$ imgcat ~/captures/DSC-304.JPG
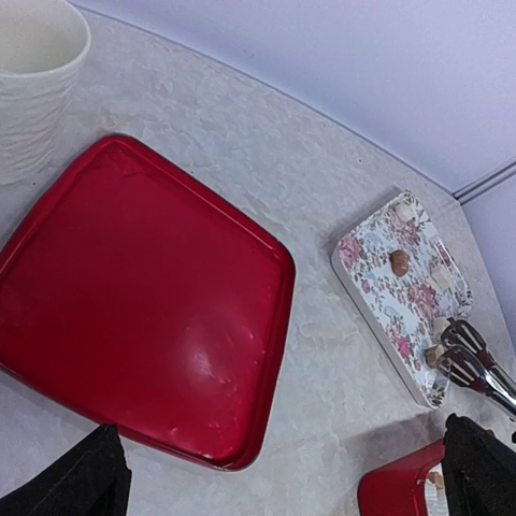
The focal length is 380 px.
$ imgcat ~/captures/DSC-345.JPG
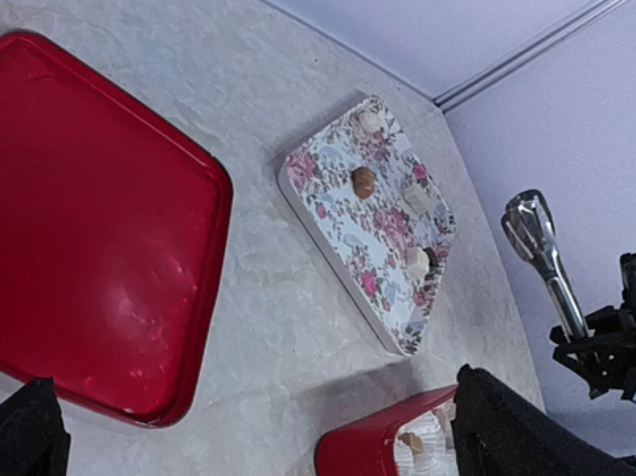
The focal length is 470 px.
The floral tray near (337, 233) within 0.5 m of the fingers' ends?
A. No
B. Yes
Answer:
B
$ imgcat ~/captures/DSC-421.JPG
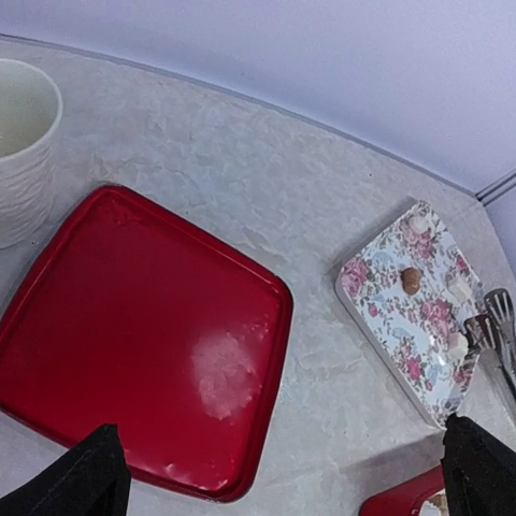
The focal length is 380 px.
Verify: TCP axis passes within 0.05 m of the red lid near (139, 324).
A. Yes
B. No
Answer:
B
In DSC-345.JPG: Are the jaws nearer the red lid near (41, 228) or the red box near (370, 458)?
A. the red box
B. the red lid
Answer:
B
